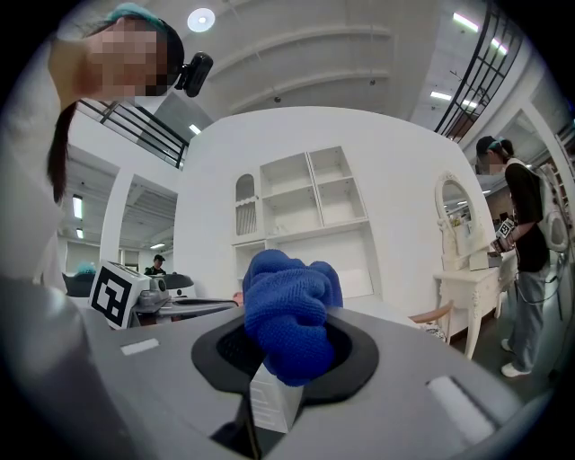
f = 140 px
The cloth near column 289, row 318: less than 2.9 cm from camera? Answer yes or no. no
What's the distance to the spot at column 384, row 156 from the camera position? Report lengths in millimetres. Depth: 1031 mm.
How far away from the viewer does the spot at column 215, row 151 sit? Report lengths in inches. The spot at column 215, row 151 sits about 64.8 in away.
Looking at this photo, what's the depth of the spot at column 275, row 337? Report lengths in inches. 2.3 in or so.
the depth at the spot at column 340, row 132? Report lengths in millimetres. The spot at column 340, row 132 sits about 1197 mm away.
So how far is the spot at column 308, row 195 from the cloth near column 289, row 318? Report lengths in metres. It's about 1.067 m.
